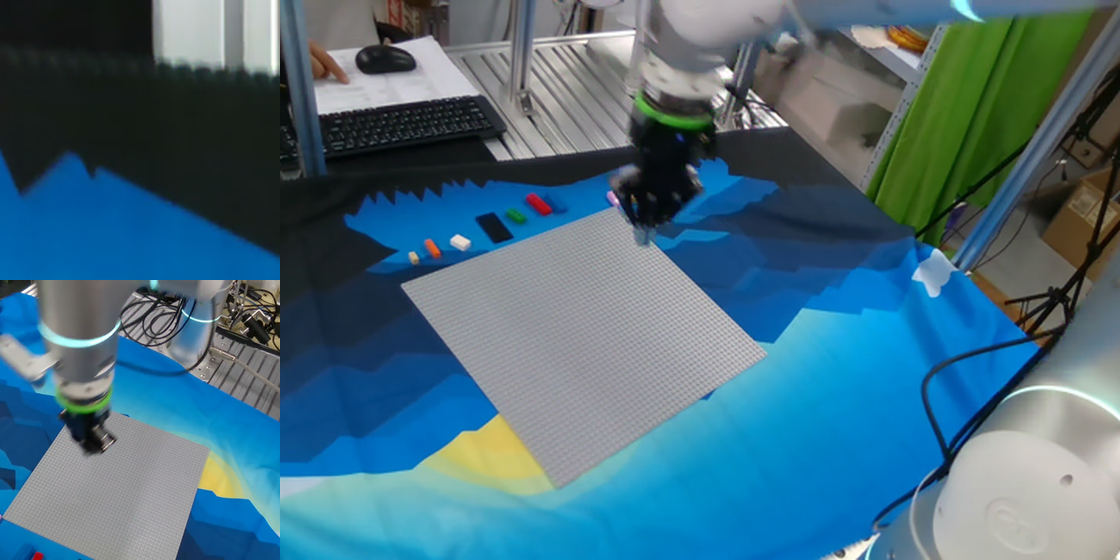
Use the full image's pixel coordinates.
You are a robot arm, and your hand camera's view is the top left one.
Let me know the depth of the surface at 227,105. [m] 0.335
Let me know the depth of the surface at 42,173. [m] 0.338
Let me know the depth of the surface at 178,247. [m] 0.327
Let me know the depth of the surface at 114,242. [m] 0.330
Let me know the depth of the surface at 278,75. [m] 0.335
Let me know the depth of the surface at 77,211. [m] 0.334
